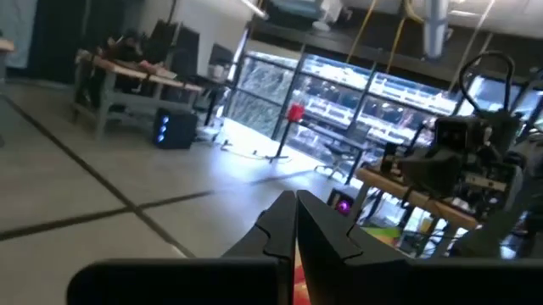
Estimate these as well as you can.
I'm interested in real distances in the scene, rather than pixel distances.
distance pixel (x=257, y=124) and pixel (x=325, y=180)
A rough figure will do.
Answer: Approximately 1.7 metres
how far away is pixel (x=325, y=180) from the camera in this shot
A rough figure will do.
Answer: Approximately 4.5 metres
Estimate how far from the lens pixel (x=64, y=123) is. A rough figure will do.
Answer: Approximately 3.2 metres
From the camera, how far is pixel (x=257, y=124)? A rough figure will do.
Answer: Approximately 5.3 metres
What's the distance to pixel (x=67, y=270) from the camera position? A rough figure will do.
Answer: Approximately 1.4 metres
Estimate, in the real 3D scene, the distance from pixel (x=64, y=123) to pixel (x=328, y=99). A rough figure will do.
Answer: Approximately 3.7 metres
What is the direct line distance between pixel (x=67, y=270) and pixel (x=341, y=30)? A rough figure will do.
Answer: Approximately 4.6 metres
